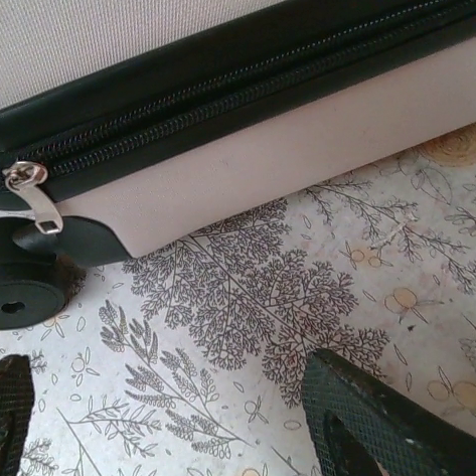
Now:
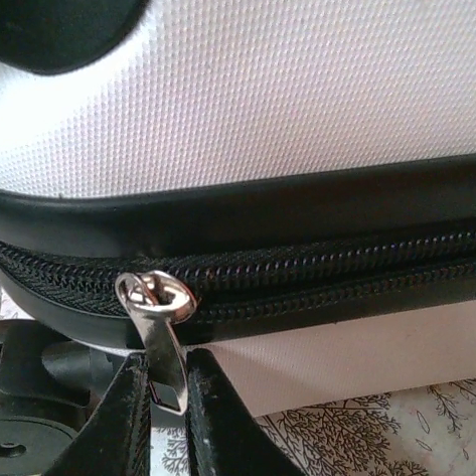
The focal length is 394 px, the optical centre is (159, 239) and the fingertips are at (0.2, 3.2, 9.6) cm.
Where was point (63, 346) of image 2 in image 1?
[25, 229]
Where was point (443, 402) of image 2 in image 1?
[322, 205]
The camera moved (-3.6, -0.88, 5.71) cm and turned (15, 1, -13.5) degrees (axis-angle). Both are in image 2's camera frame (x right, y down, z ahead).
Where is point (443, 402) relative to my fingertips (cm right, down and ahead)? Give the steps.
Same point in image 1: (322, 205)
Lens distortion: small
Corrected for the turn = (322, 205) rotated by (-15, -1, 13.5) degrees = (309, 347)
Parallax in x = 309 - 443 = -134 px
Pixels from centre = 309 - 159 = 150 px
Depth = (focal length · move right - pixels from centre · move ahead) / parallax = (394 · (-3.6) - 150 · 5.71) / (-134) = (-1418.4 - 856.5) / (-134) = -2274.9 / (-134) = 17.0 cm
Right of the camera ≈ 12.4 cm
Down from the camera ≈ 7.1 cm
Offset = (right, down, depth) - fingertips = (12.4, 7.1, 17.0) - (0.2, 3.2, 9.6) = (12.2, 3.9, 7.4) cm
Is that point where the fingertips would close? no
